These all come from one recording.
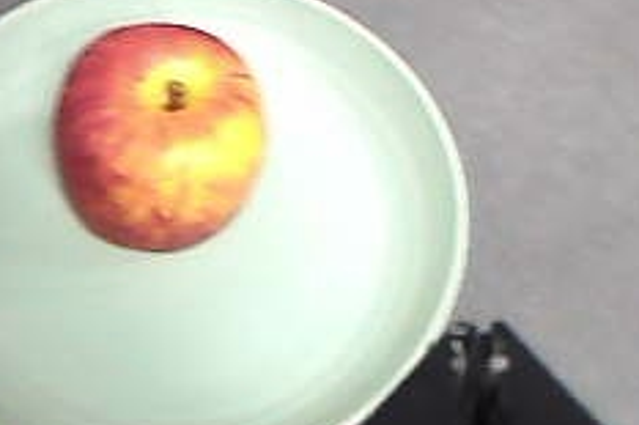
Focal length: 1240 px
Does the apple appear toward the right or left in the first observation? left
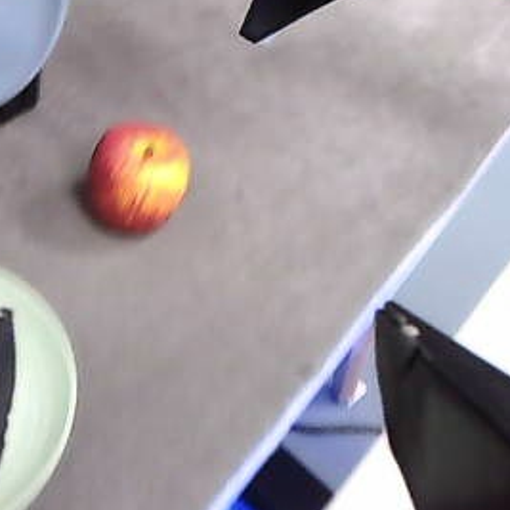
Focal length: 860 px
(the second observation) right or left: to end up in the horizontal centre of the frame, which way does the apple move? right
